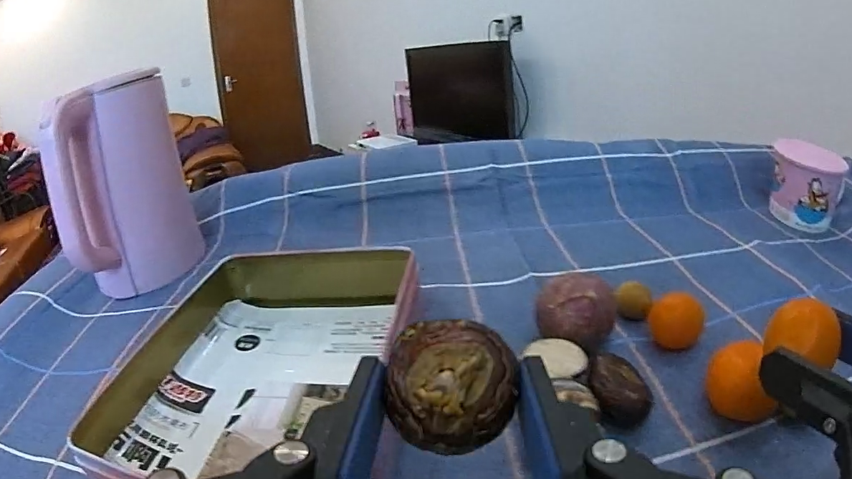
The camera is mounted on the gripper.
**If the camera may only move in a straight line, which of the pink kettle or the wrinkled dark purple-brown round fruit located at <453, 374> is the longer trip to bump?**
The pink kettle.

**Would the camera flash's light be stronger by the time it reached the pink kettle than at the dark wrinkled passion fruit located at <624, 397>?**
No.

**Suppose someone rolled the wrinkled dark purple-brown round fruit located at <453, 374> directly at the dark wrinkled passion fruit located at <624, 397>. Would it head toward the right or left of the photo?**
Right.

**Suppose the dark wrinkled passion fruit located at <624, 397> and the pink kettle swapped spots. In the image, which side of the pink kettle would the dark wrinkled passion fruit located at <624, 397> then be on: left or right?**
Left.

**When the wrinkled dark purple-brown round fruit located at <453, 374> and the pink kettle are slid together sideways, which edge of the wrinkled dark purple-brown round fruit located at <453, 374> makes contact, left or right?**
Left.

**Sweeping upward from the bottom border of the picture, would the wrinkled dark purple-brown round fruit located at <453, 374> be reached after the pink kettle?**
No.

